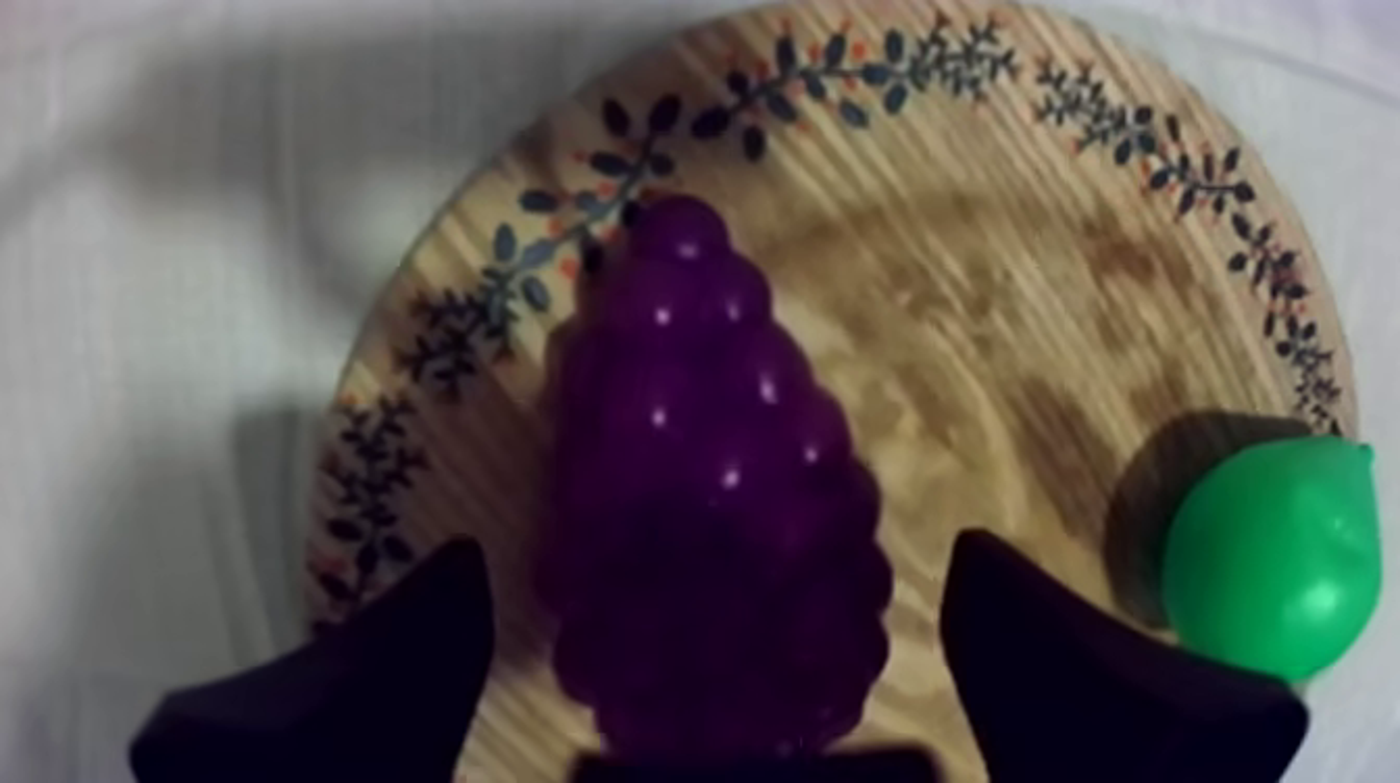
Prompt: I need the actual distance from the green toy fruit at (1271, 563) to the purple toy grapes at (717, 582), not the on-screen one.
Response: Around 0.14 m, point to point.

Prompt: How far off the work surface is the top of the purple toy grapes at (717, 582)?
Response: Its top is 0.06 m up.

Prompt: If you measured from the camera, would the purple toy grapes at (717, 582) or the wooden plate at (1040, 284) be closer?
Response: The purple toy grapes is nearer the lens.

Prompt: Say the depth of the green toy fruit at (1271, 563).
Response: The green toy fruit at (1271, 563) sits about 0.16 m away.

